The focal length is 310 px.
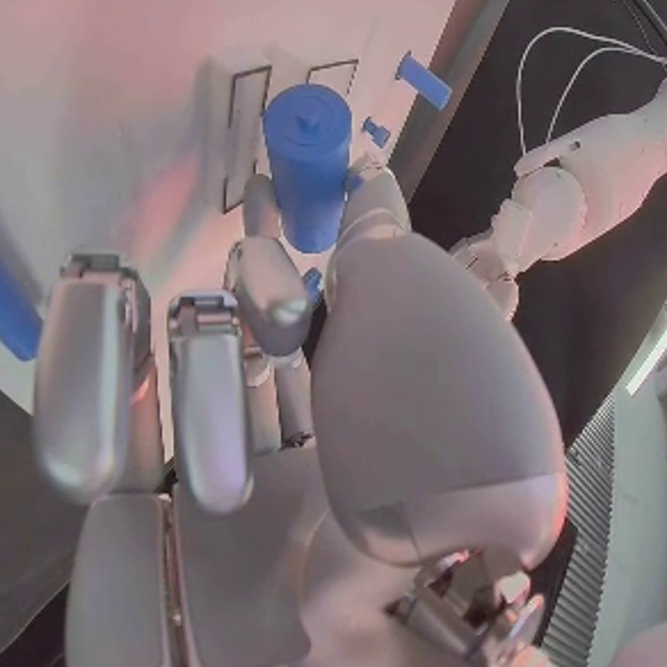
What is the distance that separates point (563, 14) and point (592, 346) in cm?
78.0

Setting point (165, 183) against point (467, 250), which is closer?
point (165, 183)

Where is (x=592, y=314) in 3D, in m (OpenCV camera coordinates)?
(0.785, -0.011, 0.742)

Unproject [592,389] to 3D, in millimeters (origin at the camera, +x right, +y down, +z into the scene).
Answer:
(897, 198, 857)

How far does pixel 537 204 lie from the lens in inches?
10.65

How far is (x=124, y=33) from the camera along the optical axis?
0.177 feet

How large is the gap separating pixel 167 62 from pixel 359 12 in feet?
0.369

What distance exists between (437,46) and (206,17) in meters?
0.290

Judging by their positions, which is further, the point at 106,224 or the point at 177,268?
the point at 177,268

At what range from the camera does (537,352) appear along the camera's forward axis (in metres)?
0.896

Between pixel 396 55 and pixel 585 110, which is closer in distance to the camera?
pixel 396 55

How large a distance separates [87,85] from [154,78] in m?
0.022

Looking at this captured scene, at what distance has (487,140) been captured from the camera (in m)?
0.588

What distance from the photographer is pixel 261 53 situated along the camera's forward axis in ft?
0.323

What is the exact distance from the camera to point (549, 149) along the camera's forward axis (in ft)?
0.900

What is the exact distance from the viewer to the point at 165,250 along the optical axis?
4.97 inches

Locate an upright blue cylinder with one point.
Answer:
[307, 161]

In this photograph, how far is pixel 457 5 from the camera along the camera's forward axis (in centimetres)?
22.4
